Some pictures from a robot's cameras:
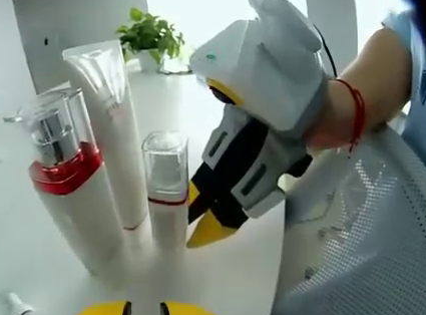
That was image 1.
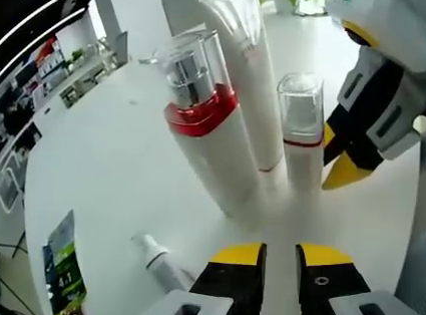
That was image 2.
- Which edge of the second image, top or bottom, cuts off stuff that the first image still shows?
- Top.
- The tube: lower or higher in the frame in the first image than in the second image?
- Lower.
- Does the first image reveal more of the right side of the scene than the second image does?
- Yes.
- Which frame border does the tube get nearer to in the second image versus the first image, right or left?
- Right.
